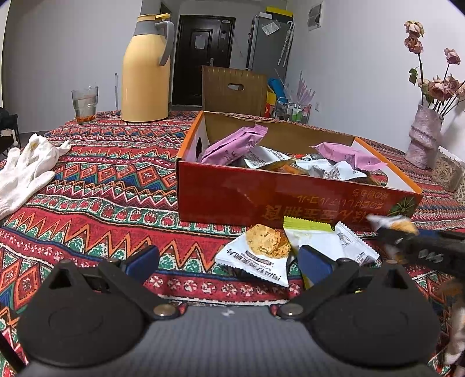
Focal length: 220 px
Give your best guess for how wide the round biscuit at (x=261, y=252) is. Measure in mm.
41 mm
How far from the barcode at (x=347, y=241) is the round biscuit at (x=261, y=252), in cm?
9.6 cm
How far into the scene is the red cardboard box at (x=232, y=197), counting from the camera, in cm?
20.6 cm
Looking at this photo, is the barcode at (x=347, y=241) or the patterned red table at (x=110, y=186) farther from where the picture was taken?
the patterned red table
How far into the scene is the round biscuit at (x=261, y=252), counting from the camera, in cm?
17.9 cm
